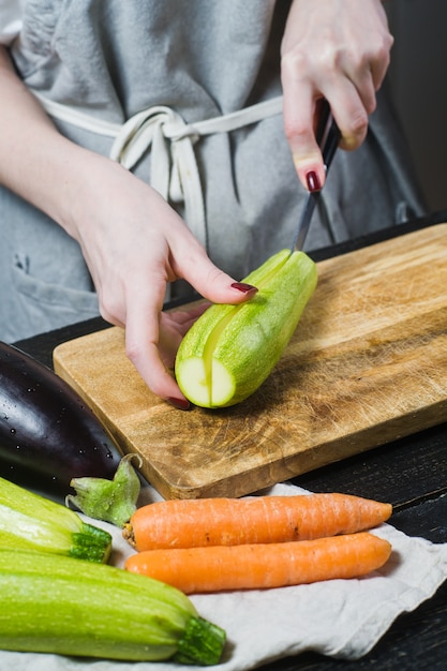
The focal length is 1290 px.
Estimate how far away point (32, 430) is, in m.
0.776
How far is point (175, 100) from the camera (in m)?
1.052
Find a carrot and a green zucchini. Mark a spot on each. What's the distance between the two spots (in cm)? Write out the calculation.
Carrot: pixel (250, 521), depth ≈ 74.9 cm
Green zucchini: pixel (246, 333), depth ≈ 83.4 cm
Gap across the image ≈ 10.9 cm
Depth gap = 83.4 − 74.9 = 8.5 cm
Total distance = √(gap across the image² + depth gap²) = √(10.9² + 8.5²) = 13.8 cm
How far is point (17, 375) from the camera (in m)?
0.803
